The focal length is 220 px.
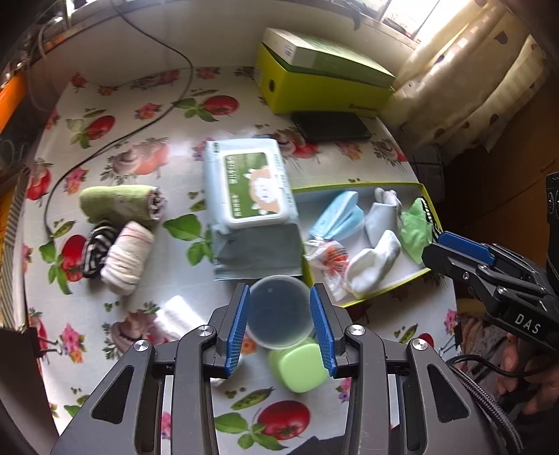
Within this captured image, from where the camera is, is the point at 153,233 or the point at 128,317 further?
the point at 153,233

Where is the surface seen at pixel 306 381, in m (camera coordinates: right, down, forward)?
(0.026, 0.137, 0.167)

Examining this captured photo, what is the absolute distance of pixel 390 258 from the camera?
22.8cm

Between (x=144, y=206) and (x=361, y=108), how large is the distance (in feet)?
1.496

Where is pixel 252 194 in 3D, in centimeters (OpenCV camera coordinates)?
(-2.6, -4.1, 21.0)

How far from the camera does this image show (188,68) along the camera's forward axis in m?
0.346

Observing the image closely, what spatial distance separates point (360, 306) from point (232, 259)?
0.592 ft

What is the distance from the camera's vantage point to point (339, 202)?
27.3 cm

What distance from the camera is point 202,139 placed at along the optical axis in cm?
30.0

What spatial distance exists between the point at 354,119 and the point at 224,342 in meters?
0.463

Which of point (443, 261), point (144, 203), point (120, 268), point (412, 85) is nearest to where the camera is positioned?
point (443, 261)

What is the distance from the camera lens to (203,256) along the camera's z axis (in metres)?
0.244

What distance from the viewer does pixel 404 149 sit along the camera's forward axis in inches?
19.23

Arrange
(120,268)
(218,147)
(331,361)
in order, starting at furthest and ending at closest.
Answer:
1. (218,147)
2. (120,268)
3. (331,361)

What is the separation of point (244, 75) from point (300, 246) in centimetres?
41.7

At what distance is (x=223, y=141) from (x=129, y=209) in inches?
5.38

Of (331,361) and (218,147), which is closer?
(331,361)

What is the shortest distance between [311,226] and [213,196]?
0.448 feet

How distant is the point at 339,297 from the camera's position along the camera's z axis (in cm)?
22.5

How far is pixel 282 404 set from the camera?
20.3 cm

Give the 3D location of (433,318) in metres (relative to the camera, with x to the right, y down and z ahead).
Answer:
(0.276, 0.148, 0.287)

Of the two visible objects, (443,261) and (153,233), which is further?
(153,233)

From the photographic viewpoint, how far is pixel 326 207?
0.983ft
